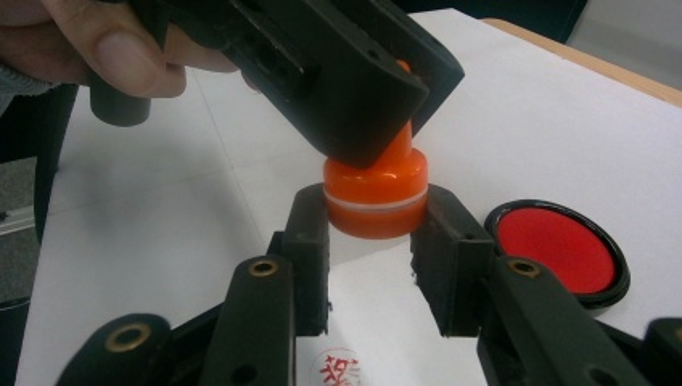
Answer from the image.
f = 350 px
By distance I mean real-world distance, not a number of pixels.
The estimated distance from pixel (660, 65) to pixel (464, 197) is 1.59 metres.
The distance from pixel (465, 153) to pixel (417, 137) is 0.04 metres.
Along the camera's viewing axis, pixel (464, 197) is 0.22 metres out.
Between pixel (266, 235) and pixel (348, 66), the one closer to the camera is pixel (348, 66).
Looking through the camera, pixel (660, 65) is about 1.28 metres away.
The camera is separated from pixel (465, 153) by 0.25 metres.
